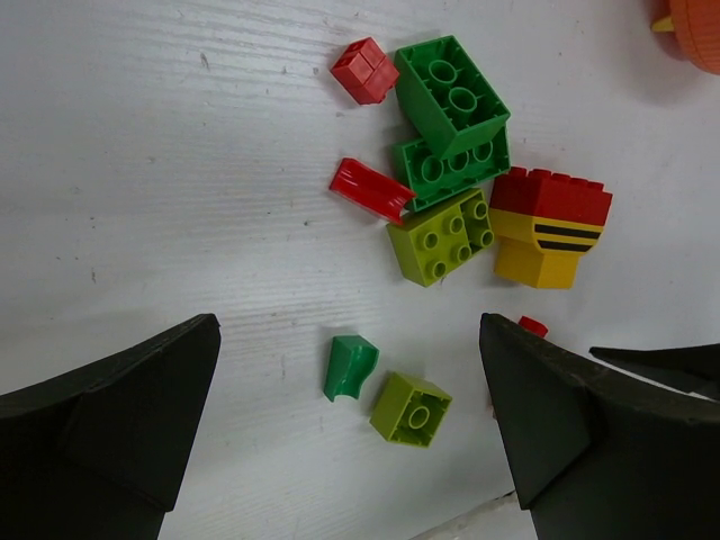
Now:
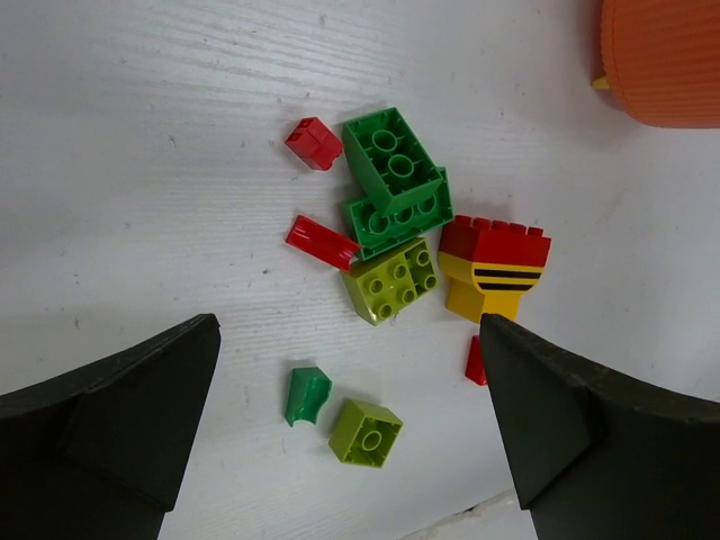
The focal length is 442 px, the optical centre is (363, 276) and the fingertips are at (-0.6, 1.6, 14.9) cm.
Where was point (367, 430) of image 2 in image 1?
[415, 406]
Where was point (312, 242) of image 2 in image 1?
[359, 189]
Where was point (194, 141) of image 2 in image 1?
[228, 62]
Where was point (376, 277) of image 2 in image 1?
[430, 230]
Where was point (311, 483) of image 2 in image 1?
[350, 465]
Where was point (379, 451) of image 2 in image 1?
[426, 429]
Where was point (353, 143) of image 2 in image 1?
[408, 73]
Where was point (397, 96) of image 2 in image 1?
[452, 24]
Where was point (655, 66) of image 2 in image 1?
out of view
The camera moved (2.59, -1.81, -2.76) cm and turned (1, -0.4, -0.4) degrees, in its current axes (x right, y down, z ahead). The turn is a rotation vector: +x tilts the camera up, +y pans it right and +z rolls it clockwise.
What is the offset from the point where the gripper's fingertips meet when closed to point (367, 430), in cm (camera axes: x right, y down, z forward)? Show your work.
In image 1: (415, 406)
Lens distortion: small
Corrected for the turn = (415, 406) rotated by (-1, 0.4, 0.4) degrees = (417, 415)
Shift in x = 417 - 367 = 50 px
Pixels from centre = 417 - 363 = 54 px
Depth = (focal length * move right - pixels from centre * move ahead) / shift = (442 * 2.59 - 54 * (-2.76)) / 50 = (1144.78 - (-149.04)) / 50 = 1293.82 / 50 = 25.9 cm
Right of the camera = (x - centre x) * depth / focal length = (367 - 363) * 25.9 / 442 = 0.2 cm
Down from the camera = (y - centre y) * depth / focal length = (430 - 276) * 25.9 / 442 = 9.0 cm
From the fingertips = (right, down, depth) - fingertips = (0.2, 9.0, 25.9) - (-0.6, 1.6, 14.9) = (0.8, 7.4, 11.0) cm
Between the fingers? no
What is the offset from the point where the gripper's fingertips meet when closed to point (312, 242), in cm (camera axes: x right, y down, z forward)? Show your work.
In image 1: (359, 189)
Lens distortion: small
Corrected for the turn = (359, 189) rotated by (-1, 0.4, 0.4) degrees = (363, 197)
Shift in x = 363 - 312 = 51 px
Pixels from centre = 363 - 363 = 0 px
Depth = (focal length * move right - pixels from centre * move ahead) / shift = (442 * 2.59 - 0 * (-2.76)) / 51 = (1144.78 - 0) / 51 = 1144.78 / 51 = 22.4 cm
Right of the camera = (x - centre x) * depth / focal length = (312 - 363) * 22.4 / 442 = -2.6 cm
Down from the camera = (y - centre y) * depth / focal length = (242 - 276) * 22.4 / 442 = -1.7 cm
From the fingertips = (right, down, depth) - fingertips = (-2.6, -1.7, 22.4) - (-0.6, 1.6, 14.9) = (-2.0, -3.3, 7.5) cm
Between the fingers? no
